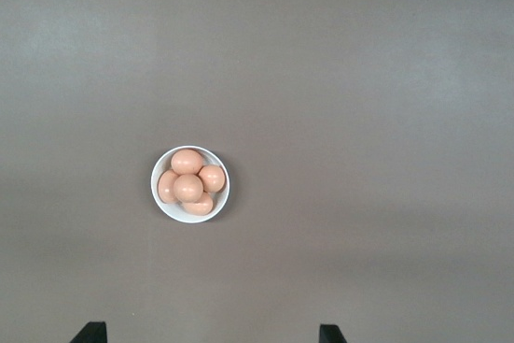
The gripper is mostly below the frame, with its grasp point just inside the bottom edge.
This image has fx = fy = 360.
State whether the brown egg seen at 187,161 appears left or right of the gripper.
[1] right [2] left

2

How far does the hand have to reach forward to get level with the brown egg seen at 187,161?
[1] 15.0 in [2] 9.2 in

1

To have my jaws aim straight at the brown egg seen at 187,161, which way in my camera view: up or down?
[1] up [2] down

1

